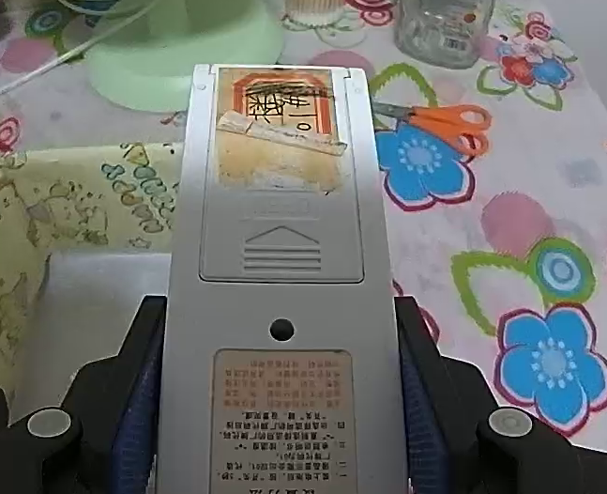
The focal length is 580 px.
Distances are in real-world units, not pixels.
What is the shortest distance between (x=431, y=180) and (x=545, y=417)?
0.585ft

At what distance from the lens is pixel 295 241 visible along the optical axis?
0.114 m

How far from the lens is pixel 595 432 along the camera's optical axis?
0.968ft

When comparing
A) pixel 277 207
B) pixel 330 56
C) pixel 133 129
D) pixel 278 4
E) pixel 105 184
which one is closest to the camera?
pixel 277 207

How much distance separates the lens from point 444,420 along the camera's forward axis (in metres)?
0.084

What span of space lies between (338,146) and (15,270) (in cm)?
24.6

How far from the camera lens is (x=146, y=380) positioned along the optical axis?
9.6 cm

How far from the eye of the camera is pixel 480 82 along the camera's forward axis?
450 mm

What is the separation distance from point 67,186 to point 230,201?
0.687 feet

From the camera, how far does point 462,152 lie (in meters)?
0.407

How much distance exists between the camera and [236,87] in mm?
132

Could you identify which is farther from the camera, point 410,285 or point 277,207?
point 410,285

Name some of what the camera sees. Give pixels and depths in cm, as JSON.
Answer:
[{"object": "silver remote control", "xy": [280, 322], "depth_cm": 10.7}]

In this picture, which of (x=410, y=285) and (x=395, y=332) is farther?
(x=410, y=285)

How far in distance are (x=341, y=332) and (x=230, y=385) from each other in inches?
0.88

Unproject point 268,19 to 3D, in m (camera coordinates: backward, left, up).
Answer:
(-0.468, 0.029, 0.194)

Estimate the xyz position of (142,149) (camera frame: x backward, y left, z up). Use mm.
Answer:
(-280, 81, 48)

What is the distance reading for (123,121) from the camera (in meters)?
0.425
